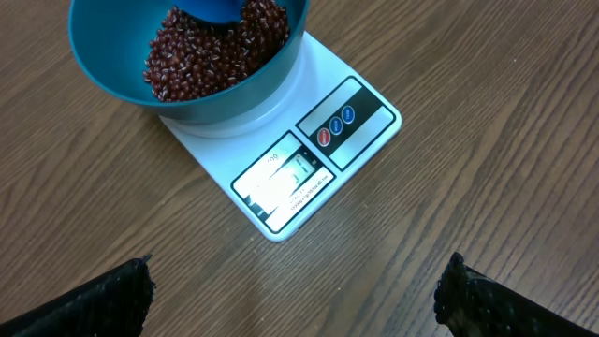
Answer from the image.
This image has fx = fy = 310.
How far away does the scale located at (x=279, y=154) sit from the point where this was shot?
[1] 50.1 centimetres
[2] 12.5 centimetres
[3] 25.0 centimetres
=> 3
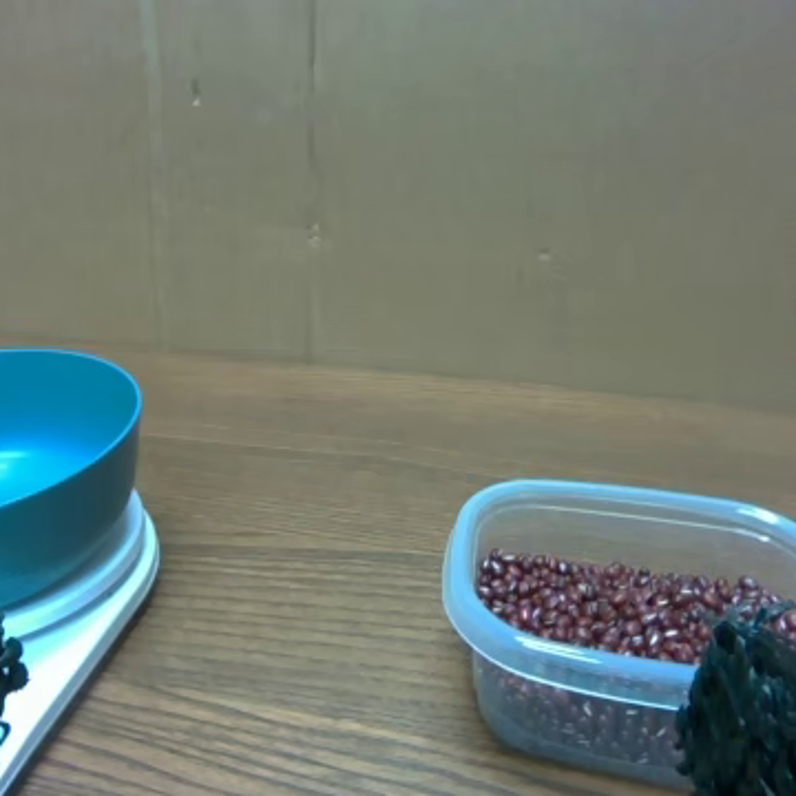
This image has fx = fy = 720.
How far away does the white scale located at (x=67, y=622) sit from the point where this was shot?
[1] 58.6 centimetres
[2] 17.1 centimetres
[3] 31.7 centimetres
=> 3
